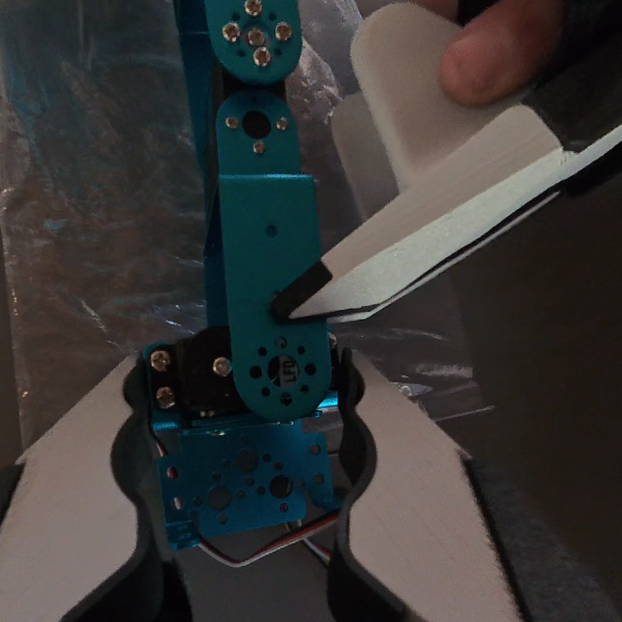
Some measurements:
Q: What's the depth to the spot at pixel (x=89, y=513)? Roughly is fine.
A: 7 centimetres
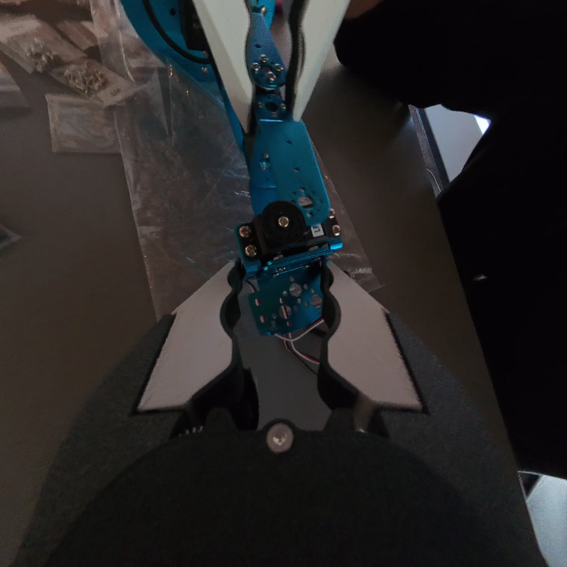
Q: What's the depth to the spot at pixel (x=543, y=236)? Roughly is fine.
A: 23 centimetres
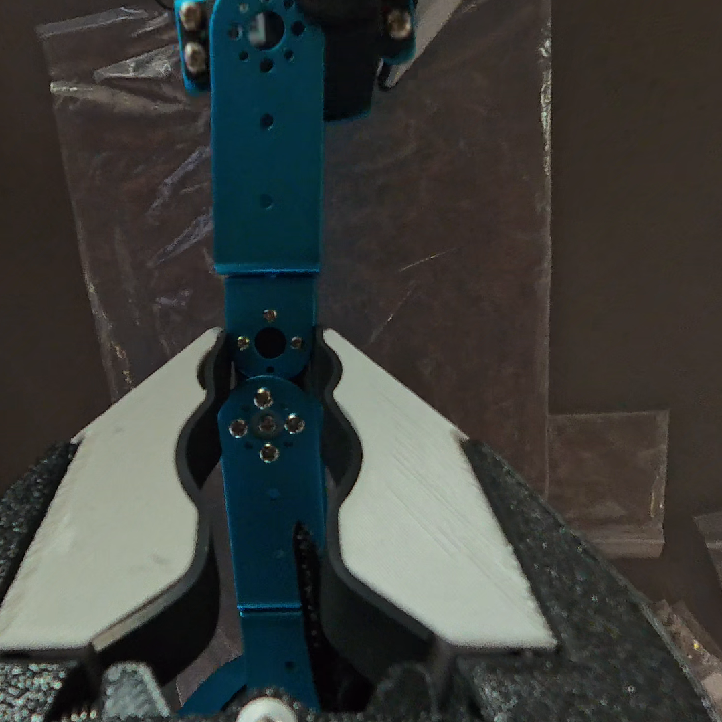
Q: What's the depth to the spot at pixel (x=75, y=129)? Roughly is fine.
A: 20 centimetres
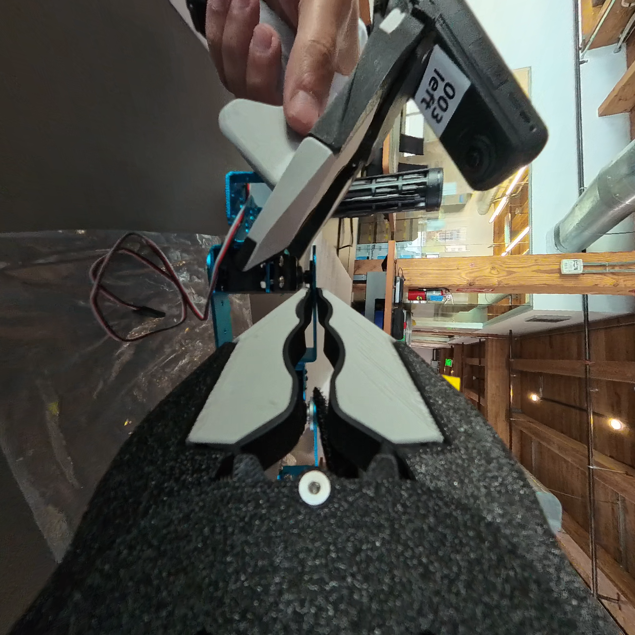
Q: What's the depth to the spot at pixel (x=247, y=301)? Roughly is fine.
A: 25 centimetres
